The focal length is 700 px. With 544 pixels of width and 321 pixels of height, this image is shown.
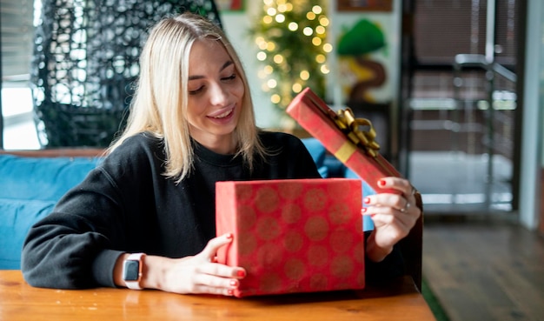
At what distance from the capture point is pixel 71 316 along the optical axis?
1092mm

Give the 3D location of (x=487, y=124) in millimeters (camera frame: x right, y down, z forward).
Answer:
(1617, -267, 5266)

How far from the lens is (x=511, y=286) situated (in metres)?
3.42

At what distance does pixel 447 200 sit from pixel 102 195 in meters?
4.40

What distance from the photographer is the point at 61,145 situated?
97.1 inches

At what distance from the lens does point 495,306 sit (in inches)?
123

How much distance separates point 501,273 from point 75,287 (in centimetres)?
289

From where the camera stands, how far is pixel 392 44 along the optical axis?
545cm

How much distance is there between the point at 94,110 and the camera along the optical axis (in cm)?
242

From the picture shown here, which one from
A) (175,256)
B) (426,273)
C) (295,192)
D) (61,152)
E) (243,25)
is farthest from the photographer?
(243,25)

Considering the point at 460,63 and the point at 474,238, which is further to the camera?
the point at 460,63

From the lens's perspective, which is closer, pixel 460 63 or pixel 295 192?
pixel 295 192

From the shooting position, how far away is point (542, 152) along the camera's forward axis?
4.42 m

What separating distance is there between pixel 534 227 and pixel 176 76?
3.72 meters

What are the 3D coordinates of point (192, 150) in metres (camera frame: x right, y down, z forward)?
(-0.17, -0.02, 1.47)

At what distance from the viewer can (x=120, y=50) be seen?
2352mm

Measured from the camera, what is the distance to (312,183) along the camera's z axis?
3.56 ft

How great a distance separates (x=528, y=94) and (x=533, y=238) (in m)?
0.98

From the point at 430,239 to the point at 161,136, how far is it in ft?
10.4

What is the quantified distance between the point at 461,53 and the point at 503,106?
0.74 m

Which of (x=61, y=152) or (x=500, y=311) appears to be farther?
(x=500, y=311)

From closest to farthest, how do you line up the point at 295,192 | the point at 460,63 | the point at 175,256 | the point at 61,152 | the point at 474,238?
1. the point at 295,192
2. the point at 175,256
3. the point at 61,152
4. the point at 474,238
5. the point at 460,63

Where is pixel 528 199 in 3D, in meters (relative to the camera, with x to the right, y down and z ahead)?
(1.68, 0.26, 4.61)
